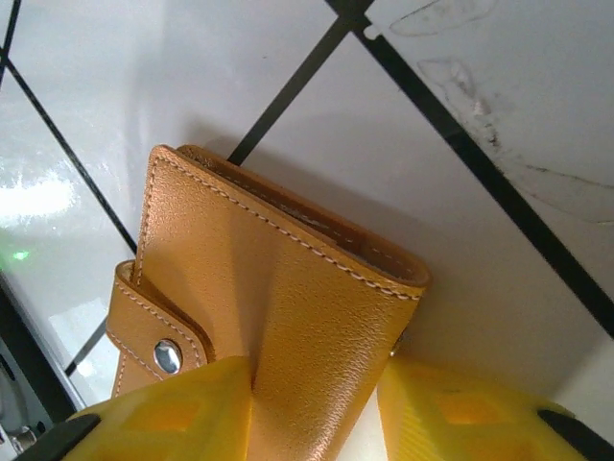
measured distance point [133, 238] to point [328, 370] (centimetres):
9
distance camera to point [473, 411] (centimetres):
7
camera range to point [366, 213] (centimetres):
9
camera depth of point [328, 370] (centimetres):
8
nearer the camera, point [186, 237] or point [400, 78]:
point [400, 78]
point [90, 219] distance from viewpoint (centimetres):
14
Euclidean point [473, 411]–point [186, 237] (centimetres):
7
